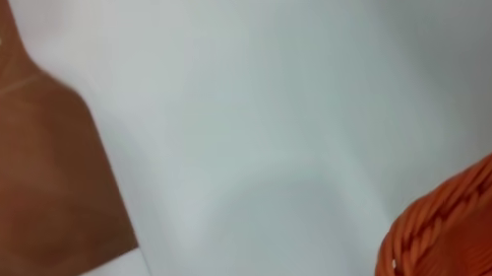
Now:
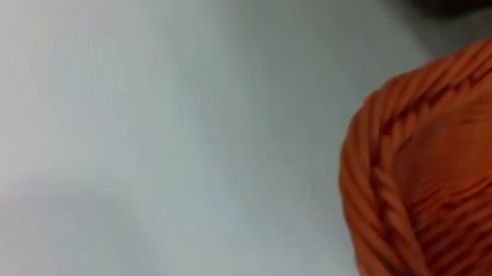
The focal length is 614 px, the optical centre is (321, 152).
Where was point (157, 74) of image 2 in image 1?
[348, 94]
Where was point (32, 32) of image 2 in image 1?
[257, 68]
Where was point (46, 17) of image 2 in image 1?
[266, 56]
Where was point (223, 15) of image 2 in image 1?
[398, 44]
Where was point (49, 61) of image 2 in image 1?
[270, 88]
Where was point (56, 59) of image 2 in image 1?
[275, 86]
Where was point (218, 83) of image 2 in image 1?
[396, 98]
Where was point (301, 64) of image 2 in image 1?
[465, 79]
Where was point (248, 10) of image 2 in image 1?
[419, 38]
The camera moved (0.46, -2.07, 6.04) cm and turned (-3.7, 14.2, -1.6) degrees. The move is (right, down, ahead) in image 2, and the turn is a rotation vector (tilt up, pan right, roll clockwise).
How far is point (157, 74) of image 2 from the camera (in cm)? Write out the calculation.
Same point in image 1: (348, 94)
Lens distortion: small
With the camera's turn undone = (348, 94) rotated by (3.7, -14.2, 1.6) degrees = (196, 51)
Parallax in x = 196 - 157 = 39 px
Pixels from centre = 196 - 321 = -125 px
Depth = (focal length * move right - pixels from centre * move ahead) / parallax = (614 * 0.46 - (-125) * 6.04) / 39 = (282.44 - (-755)) / 39 = 1037.44 / 39 = 26.6 cm
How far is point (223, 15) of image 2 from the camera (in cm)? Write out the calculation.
Same point in image 1: (398, 44)
Lens distortion: small
With the camera's turn undone = (398, 44) rotated by (3.7, -14.2, 1.6) degrees = (249, 3)
Parallax in x = 249 - 223 = 26 px
Pixels from centre = 249 - 321 = -72 px
Depth = (focal length * move right - pixels from centre * move ahead) / parallax = (614 * 0.46 - (-72) * 6.04) / 26 = (282.44 - (-434.88)) / 26 = 717.32 / 26 = 27.6 cm
